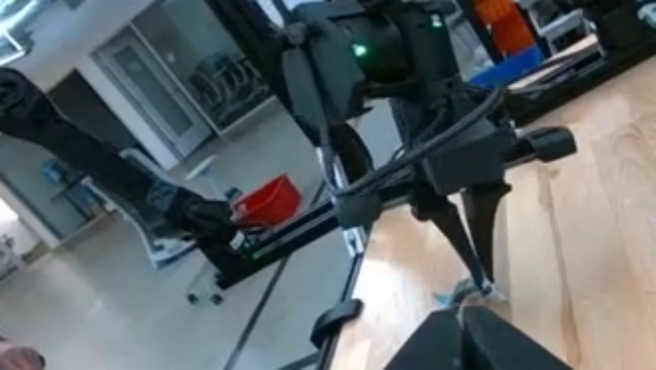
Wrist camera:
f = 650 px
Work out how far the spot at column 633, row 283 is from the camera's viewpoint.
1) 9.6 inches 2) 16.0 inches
2)
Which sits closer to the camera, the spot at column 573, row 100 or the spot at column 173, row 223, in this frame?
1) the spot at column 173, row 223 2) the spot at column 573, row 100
2)
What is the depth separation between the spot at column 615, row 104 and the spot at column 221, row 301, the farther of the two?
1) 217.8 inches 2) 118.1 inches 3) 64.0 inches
2)
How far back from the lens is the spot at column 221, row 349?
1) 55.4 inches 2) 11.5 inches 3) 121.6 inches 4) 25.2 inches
3)
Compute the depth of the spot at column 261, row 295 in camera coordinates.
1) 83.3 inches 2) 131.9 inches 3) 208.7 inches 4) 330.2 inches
2)
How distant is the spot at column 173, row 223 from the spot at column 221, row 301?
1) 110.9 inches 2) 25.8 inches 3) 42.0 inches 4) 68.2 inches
1)
